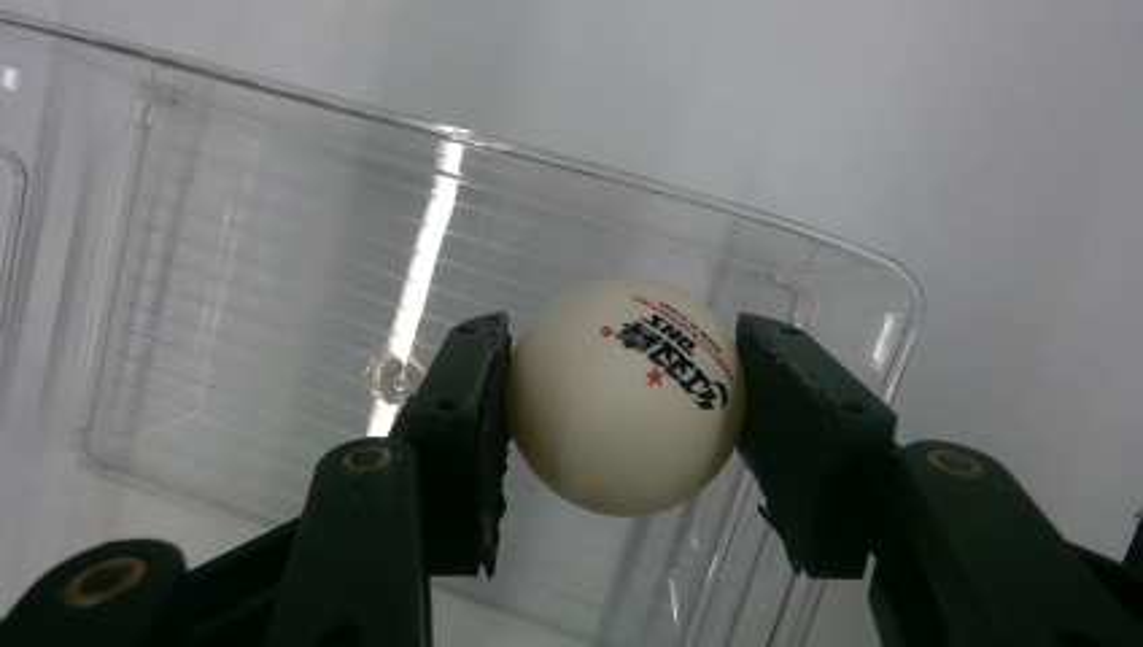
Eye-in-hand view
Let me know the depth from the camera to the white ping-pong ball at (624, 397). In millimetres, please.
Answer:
It's roughly 72 millimetres from the lens.
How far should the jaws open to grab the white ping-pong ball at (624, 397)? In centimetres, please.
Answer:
Roughly 3.3 centimetres.
